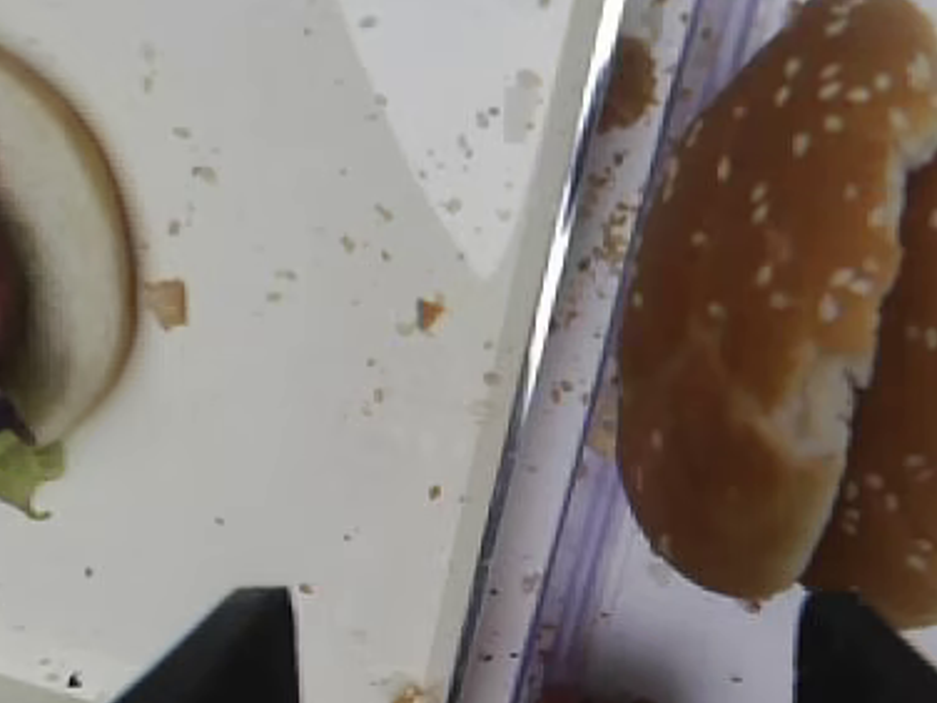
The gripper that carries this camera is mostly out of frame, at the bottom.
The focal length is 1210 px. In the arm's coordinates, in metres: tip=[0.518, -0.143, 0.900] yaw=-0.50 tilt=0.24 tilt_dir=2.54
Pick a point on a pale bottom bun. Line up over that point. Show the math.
Pale bottom bun: at (53, 185)
Spot straight below the gripper: (634, 459)
Error right in the picture ≈ -0.123 m
Error up in the picture ≈ 0.019 m
Picture right, in the arm's axes = (cos(yaw), sin(yaw)) = (cos(-0.50), sin(-0.50)) = (0.878, -0.479)
Picture up, in the arm's axes = (-sin(yaw), cos(yaw)) = (0.479, 0.878)
Move = error right × picture right + error up × picture up = -0.123 × (0.878, -0.479) + 0.019 × (0.479, 0.878) = (-0.099, 0.076) m
Goal = tip + move = (0.518, -0.143) + (-0.099, 0.076) = (0.419, -0.067) m
Distance to move = √((-0.099)² + 0.076²) = 0.125 m
Lined up before moving (within 0.02 m)? 0.125 ≥ 0.02, so no
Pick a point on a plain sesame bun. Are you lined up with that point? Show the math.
Plain sesame bun: at (768, 250)
Spot straight below the gripper: (634, 459)
Error right in the picture ≈ 0.016 m
Error up in the picture ≈ 0.033 m
Picture right, in the arm's axes = (cos(yaw), sin(yaw)) = (cos(-0.50), sin(-0.50)) = (0.878, -0.479)
Picture up, in the arm's axes = (-sin(yaw), cos(yaw)) = (0.479, 0.878)
Move = error right × picture right + error up × picture up = 0.016 × (0.878, -0.479) + 0.033 × (0.479, 0.878) = (0.030, 0.021) m
Goal = tip + move = (0.518, -0.143) + (0.030, 0.021) = (0.548, -0.122) m
Distance to move = √(0.030² + 0.021²) = 0.037 m
Lined up (within 0.02 m)? 0.037 ≥ 0.02, so no
